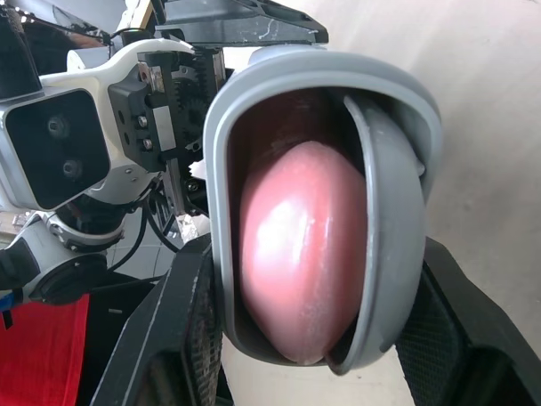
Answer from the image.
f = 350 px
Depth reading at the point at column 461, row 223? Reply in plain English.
About 13 cm.

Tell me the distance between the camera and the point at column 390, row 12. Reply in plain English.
Maybe 20 cm.

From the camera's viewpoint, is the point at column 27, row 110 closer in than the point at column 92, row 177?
Yes.

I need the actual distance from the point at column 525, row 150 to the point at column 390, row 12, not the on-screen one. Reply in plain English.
That's roughly 12 cm.

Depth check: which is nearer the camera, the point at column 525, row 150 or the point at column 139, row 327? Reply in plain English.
The point at column 139, row 327 is the nearer one.

